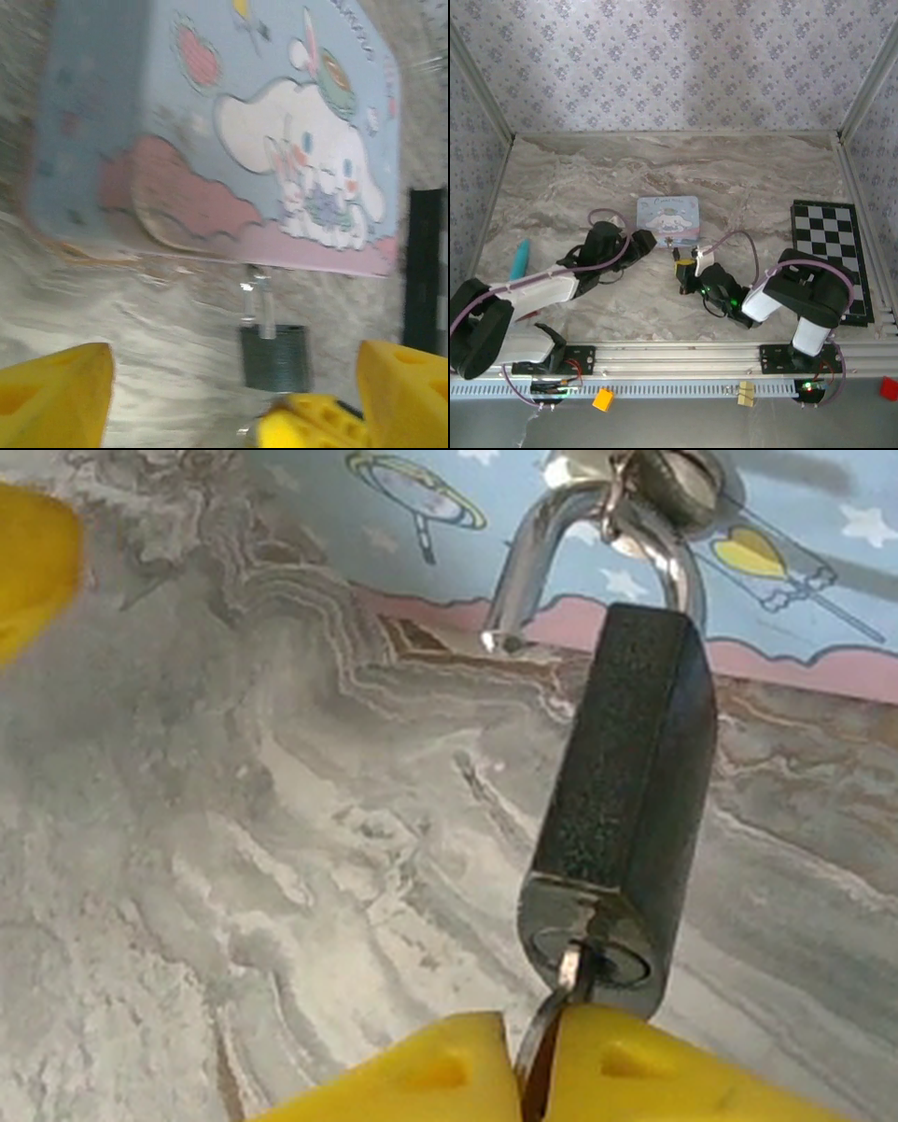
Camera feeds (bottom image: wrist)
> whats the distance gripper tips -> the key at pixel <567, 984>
0.011 m.
